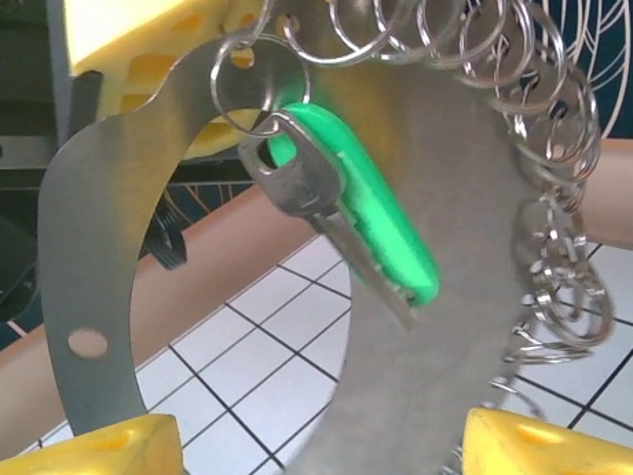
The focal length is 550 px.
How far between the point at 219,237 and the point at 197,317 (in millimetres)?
126

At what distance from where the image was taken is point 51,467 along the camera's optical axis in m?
0.071

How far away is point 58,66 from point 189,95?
0.113ft

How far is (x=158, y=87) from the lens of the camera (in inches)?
4.06

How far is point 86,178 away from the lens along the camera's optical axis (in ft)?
0.320

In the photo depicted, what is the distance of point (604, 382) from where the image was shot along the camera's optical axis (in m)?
0.446

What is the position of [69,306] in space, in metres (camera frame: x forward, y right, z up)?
(0.103, -0.047, -0.013)

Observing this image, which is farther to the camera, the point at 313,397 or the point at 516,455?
the point at 313,397

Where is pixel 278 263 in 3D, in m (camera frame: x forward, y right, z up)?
(0.855, -0.060, -0.041)

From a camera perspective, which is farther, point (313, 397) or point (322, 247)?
point (322, 247)

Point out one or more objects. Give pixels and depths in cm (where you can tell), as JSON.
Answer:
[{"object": "key", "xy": [307, 182], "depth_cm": 10.2}, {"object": "small ring", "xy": [258, 84]}, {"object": "keyring", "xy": [91, 248]}]

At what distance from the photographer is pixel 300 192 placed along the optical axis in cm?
10.4

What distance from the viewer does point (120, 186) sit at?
0.099m

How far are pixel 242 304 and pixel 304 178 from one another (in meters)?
0.698

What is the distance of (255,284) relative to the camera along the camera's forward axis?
0.820 meters

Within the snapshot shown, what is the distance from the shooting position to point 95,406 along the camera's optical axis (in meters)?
0.111

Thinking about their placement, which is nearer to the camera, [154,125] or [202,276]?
[154,125]
